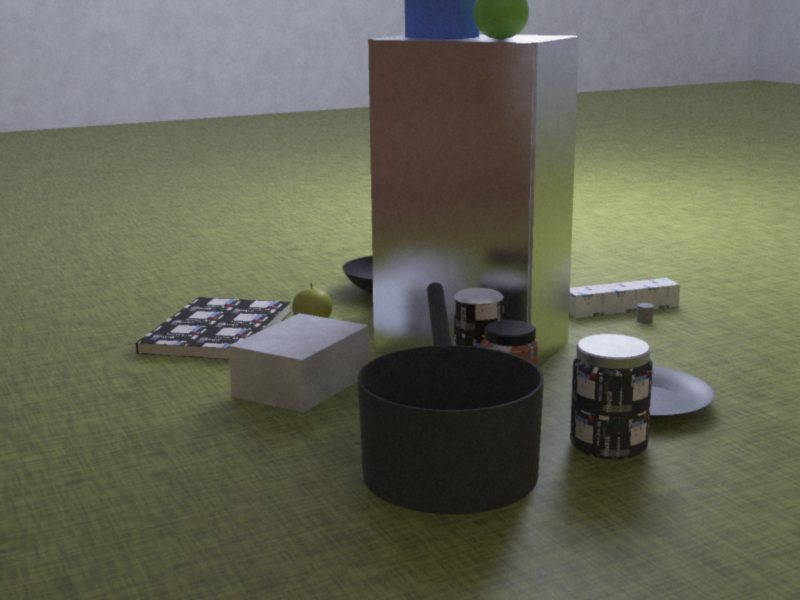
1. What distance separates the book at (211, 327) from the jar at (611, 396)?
2.3 ft
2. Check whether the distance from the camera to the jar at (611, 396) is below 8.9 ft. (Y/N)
Y
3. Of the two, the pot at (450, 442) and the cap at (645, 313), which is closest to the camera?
the pot
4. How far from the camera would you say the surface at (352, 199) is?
8.8 ft
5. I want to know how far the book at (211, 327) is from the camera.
5.4 ft
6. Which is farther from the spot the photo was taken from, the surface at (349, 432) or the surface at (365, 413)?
the surface at (349, 432)
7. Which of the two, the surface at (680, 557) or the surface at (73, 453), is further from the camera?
the surface at (73, 453)
